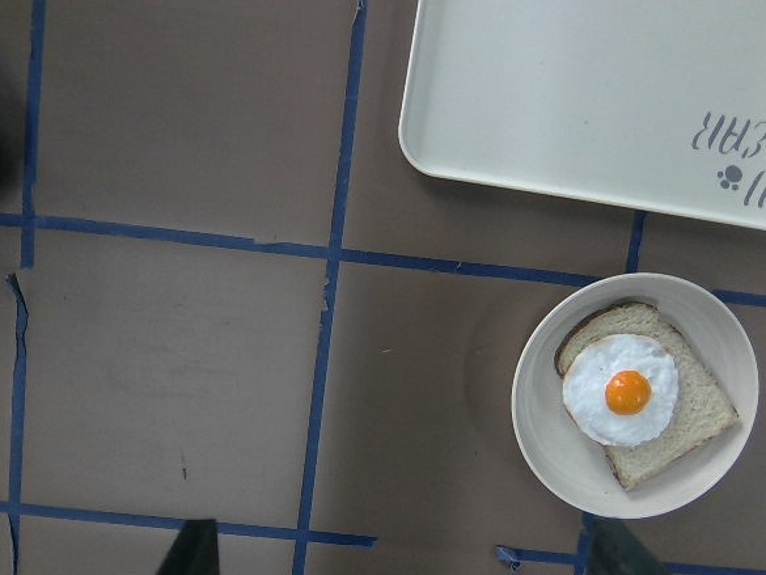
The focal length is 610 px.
What's the along-axis gap between the gripper tips and the bread at (703, 413)? Round it. Don't use digits.
Answer: Thirty-two centimetres.
Would lining up on the bread at (703, 413) mean heading right?
Answer: Yes.
